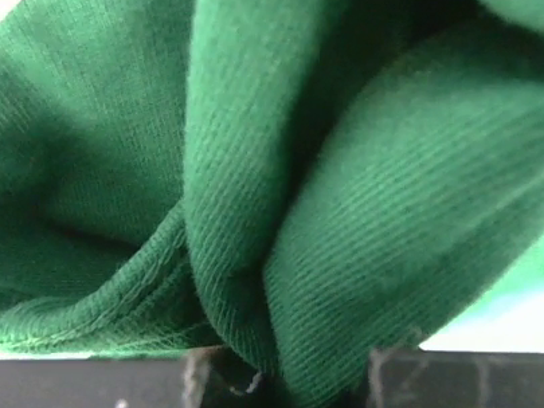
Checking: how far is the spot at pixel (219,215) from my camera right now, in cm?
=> 9.8 cm
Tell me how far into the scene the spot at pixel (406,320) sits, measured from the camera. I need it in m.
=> 0.090 m
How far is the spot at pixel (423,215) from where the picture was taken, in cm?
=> 8.7 cm
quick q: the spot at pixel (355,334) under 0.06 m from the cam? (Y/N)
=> N
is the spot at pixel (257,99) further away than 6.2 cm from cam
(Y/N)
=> Y
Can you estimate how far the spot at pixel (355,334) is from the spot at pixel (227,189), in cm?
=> 3.4 cm
